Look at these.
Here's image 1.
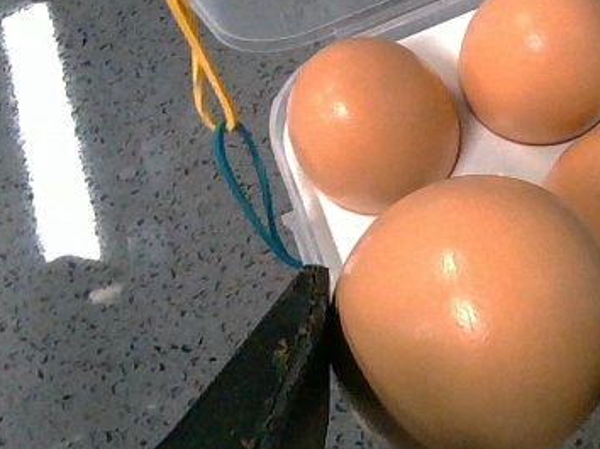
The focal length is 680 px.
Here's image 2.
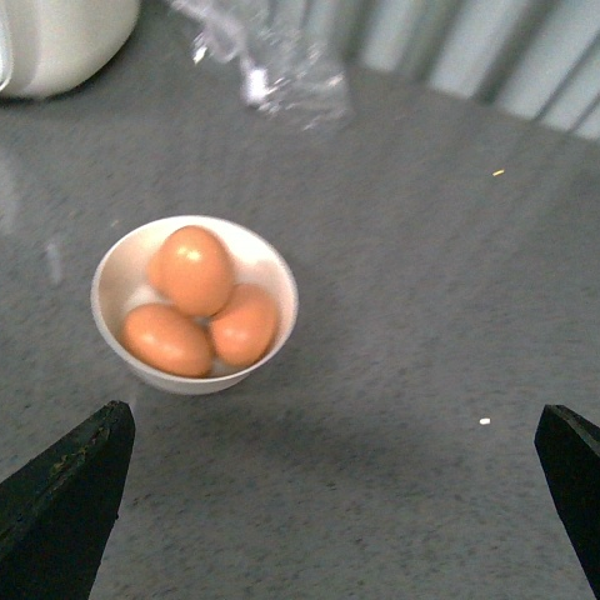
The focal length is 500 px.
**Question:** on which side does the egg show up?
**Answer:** left

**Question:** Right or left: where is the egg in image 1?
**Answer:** right

